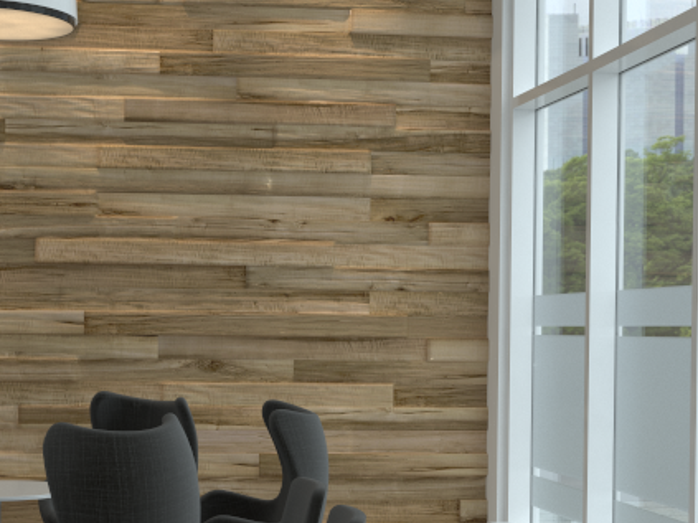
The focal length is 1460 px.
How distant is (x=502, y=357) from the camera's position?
1044 centimetres

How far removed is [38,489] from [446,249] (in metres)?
4.12

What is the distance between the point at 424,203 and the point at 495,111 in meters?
0.84

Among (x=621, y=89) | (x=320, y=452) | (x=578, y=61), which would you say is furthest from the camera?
(x=578, y=61)

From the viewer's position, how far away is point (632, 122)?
872 centimetres

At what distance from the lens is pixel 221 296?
34.5 feet

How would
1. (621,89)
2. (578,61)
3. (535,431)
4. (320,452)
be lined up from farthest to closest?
(535,431), (578,61), (621,89), (320,452)

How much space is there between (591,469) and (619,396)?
1.57 feet

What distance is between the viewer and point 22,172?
10.4 meters

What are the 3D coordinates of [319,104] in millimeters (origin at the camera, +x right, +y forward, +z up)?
(-211, 10611, 1119)

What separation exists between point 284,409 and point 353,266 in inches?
129

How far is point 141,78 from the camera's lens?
416 inches

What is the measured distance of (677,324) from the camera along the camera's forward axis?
797 cm

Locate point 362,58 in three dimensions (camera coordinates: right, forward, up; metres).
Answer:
(0.10, 10.67, 1.46)

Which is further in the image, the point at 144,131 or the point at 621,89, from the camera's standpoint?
the point at 144,131

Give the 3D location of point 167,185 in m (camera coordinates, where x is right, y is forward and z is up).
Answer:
(-1.29, 10.52, 0.54)

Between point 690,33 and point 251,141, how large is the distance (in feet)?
12.5

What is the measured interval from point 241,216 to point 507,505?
281 cm

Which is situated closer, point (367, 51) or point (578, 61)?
point (578, 61)

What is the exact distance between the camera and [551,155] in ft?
33.2

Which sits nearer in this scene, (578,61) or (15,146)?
(578,61)

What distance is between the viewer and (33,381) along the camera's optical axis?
409 inches

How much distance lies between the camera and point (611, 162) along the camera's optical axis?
8940 mm
